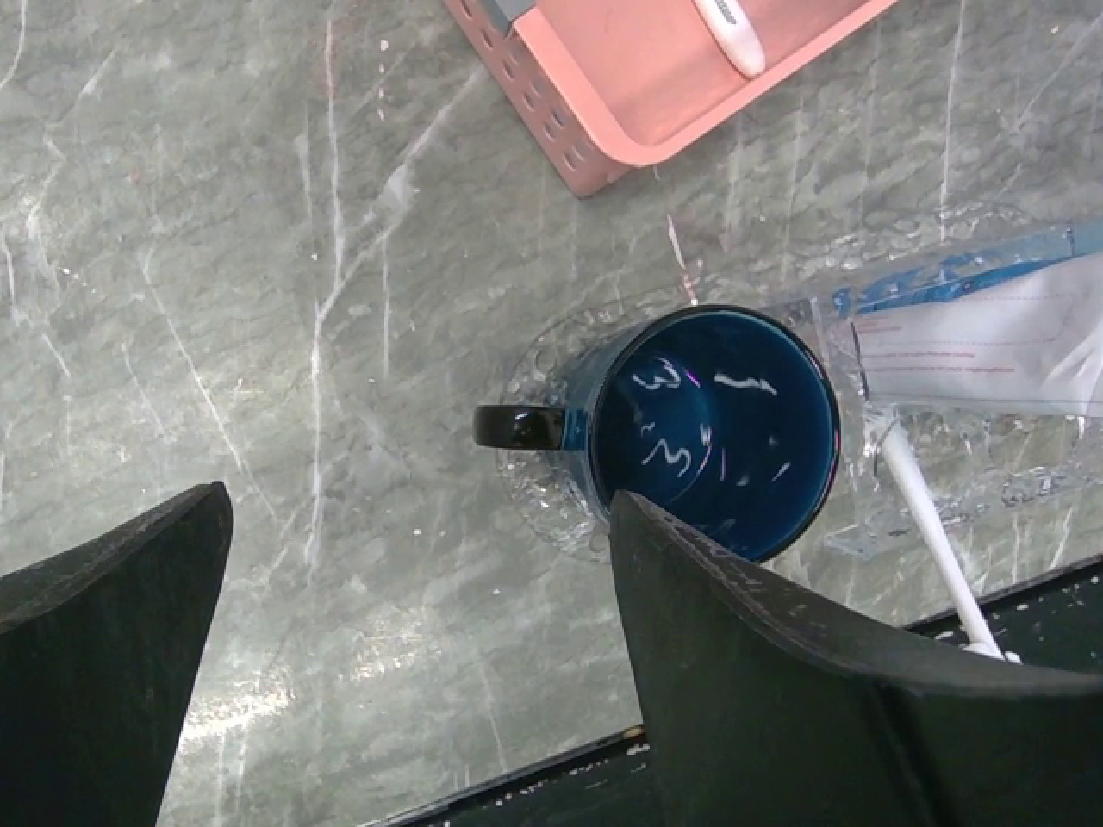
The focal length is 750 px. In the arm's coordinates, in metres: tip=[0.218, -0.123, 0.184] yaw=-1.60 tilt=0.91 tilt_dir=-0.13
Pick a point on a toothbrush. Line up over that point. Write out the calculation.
Toothbrush: pixel (736, 42)
Where the gripper would land: (379, 464)
Offset right in the image ≈ 0.155 m
Offset up in the image ≈ 0.191 m
Image right, in the arm's axes = (cos(yaw), sin(yaw)) = (cos(-1.60), sin(-1.60)) = (-0.029, -1.000)
Image up, in the arm's axes = (-sin(yaw), cos(yaw)) = (1.000, -0.029)
Move = offset right × image right + offset up × image up = 0.155 × (-0.029, -1.000) + 0.191 × (1.000, -0.029) = (0.187, -0.161) m
Target = tip + move = (0.218, -0.123) + (0.187, -0.161) = (0.405, -0.284) m
Distance to move = √(0.187² + (-0.161)²) = 0.247 m
Lined up before moving (within 0.02 m)? 0.247 ≥ 0.02, so no
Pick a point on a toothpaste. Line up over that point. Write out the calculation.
Toothpaste: pixel (1045, 336)
Where the gripper would land: (379, 464)
Offset right in the image ≈ 0.169 m
Offset up in the image ≈ 0.043 m
Image right, in the arm's axes = (cos(yaw), sin(yaw)) = (cos(-1.60), sin(-1.60)) = (-0.029, -1.000)
Image up, in the arm's axes = (-sin(yaw), cos(yaw)) = (1.000, -0.029)
Move = offset right × image right + offset up × image up = 0.169 × (-0.029, -1.000) + 0.043 × (1.000, -0.029) = (0.038, -0.170) m
Target = tip + move = (0.218, -0.123) + (0.038, -0.170) = (0.256, -0.293) m
Distance to move = √(0.038² + (-0.170)²) = 0.174 m
Lined up before moving (within 0.02 m)? 0.174 ≥ 0.02, so no
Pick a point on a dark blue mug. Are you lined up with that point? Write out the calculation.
Dark blue mug: pixel (695, 426)
Where the gripper would land: (379, 464)
Offset right in the image ≈ 0.131 m
Offset up in the image ≈ 0.019 m
Image right, in the arm's axes = (cos(yaw), sin(yaw)) = (cos(-1.60), sin(-1.60)) = (-0.029, -1.000)
Image up, in the arm's axes = (-sin(yaw), cos(yaw)) = (1.000, -0.029)
Move = offset right × image right + offset up × image up = 0.131 × (-0.029, -1.000) + 0.019 × (1.000, -0.029) = (0.015, -0.132) m
Target = tip + move = (0.218, -0.123) + (0.015, -0.132) = (0.233, -0.255) m
Distance to move = √(0.015² + (-0.132)²) = 0.133 m
Lined up (within 0.02 m)? 0.133 ≥ 0.02, so no
